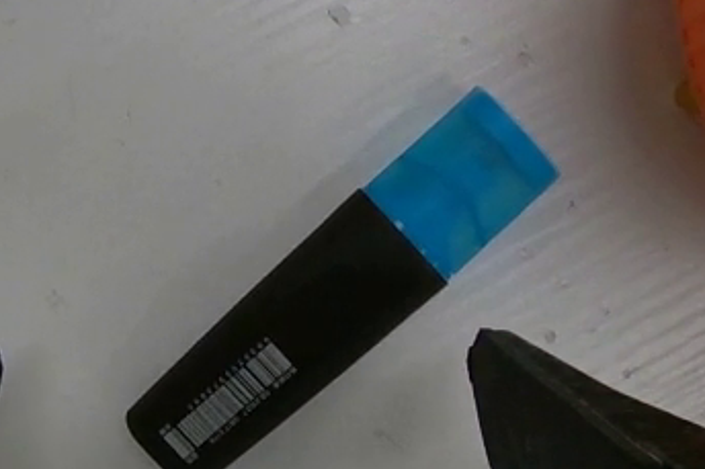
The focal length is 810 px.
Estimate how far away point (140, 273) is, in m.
0.18
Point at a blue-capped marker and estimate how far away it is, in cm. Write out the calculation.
Pixel: (433, 207)
Edges: (154, 457), (522, 130)
Size in the image = √((522 - 154)² + (457 - 130)²) = 492 px
True size ≈ 10.3 cm
Distance = focal length × true size / size in the image = 810 × 10.3 / 492 = 17.0 cm
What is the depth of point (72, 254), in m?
0.18
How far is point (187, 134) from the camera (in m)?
0.18
